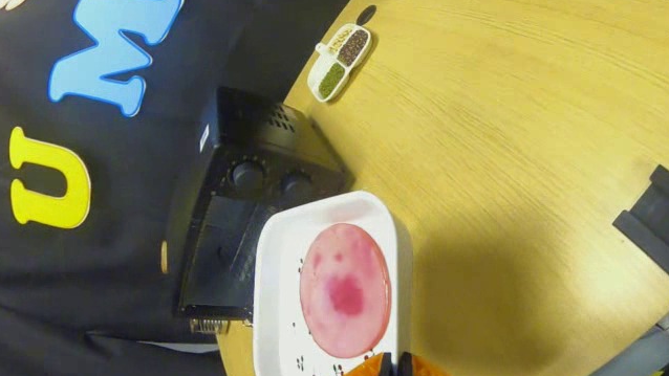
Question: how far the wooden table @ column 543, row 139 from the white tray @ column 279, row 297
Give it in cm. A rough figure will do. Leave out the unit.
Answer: 24

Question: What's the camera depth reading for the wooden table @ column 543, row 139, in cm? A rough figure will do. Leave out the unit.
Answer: 21

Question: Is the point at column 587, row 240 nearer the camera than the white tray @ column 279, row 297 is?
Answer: Yes

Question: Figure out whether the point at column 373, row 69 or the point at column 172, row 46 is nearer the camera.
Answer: point at column 373, row 69

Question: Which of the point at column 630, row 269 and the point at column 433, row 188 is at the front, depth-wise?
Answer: point at column 630, row 269

